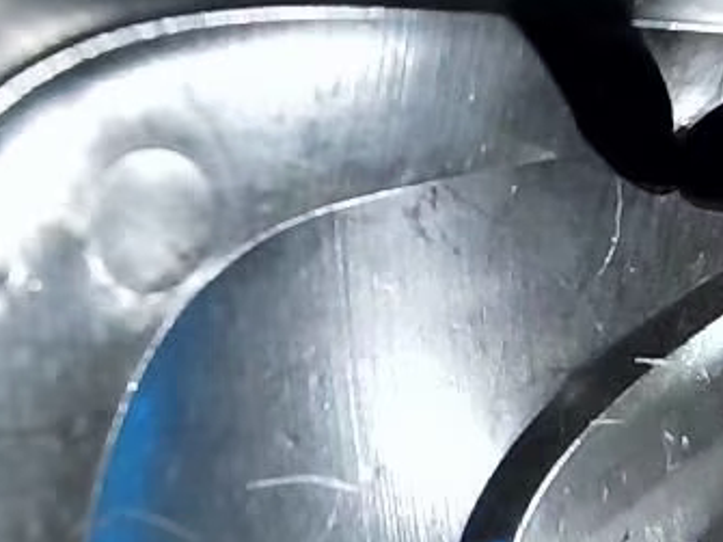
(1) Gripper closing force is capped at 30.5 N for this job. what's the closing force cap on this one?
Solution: The closing force is capped at 30.5 N.
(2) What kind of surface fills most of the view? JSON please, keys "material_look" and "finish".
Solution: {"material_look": "silver metal", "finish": "shiny with scratches"}
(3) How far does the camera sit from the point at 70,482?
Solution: 9.3 centimetres from the camera.
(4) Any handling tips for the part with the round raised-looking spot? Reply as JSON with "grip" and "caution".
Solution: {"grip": "light, with soft pads", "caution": "avoid dragging the fingertips across it, and watch the edges"}
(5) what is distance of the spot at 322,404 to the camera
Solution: Close to 8.1 centimetres.
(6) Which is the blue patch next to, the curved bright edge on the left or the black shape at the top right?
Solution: the curved bright edge on the left
